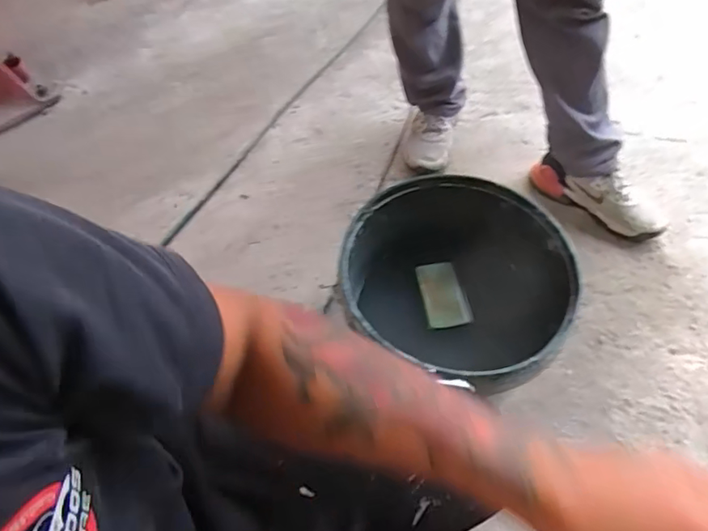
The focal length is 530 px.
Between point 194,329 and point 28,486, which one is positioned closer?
point 28,486

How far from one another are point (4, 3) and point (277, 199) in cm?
63.8

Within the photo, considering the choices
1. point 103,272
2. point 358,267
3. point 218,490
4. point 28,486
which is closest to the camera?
point 28,486

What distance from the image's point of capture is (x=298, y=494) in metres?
0.465

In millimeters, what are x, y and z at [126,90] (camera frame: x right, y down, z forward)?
(-577, -445, 1346)

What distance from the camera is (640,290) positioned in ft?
3.289

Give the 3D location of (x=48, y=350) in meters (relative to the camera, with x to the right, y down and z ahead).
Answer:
(-0.122, 0.034, 0.216)

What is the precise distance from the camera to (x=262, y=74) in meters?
1.450

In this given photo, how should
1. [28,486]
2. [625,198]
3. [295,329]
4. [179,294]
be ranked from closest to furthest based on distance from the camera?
[28,486], [179,294], [295,329], [625,198]

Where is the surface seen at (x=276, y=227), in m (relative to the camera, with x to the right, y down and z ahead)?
(-0.166, -0.081, 1.137)

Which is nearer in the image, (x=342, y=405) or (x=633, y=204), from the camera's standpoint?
(x=342, y=405)

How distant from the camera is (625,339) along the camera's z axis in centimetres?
95.9

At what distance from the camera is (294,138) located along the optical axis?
1277 millimetres

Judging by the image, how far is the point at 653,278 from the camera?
1.015 m

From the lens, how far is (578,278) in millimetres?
670

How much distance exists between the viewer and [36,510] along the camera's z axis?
0.218m

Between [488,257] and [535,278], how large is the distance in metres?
0.076

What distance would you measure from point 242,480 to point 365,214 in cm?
39.0

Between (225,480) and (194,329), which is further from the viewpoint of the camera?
(225,480)

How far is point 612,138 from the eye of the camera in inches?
40.51

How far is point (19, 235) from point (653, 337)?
1012 mm

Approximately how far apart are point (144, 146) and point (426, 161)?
0.676 metres

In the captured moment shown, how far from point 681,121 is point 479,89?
48.5 centimetres
